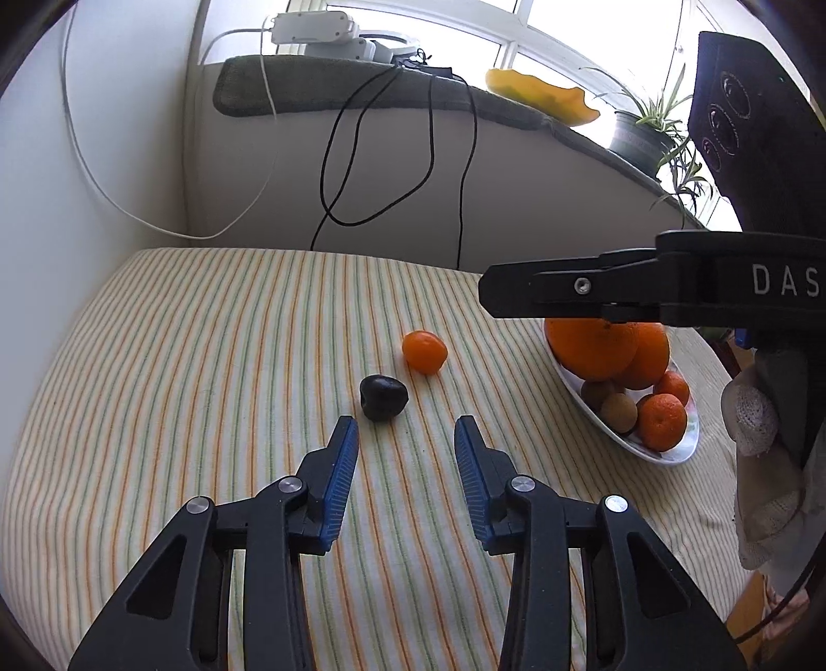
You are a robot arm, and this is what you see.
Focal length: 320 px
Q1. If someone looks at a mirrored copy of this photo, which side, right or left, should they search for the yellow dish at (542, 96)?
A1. left

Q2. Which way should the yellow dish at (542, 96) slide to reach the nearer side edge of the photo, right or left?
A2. right

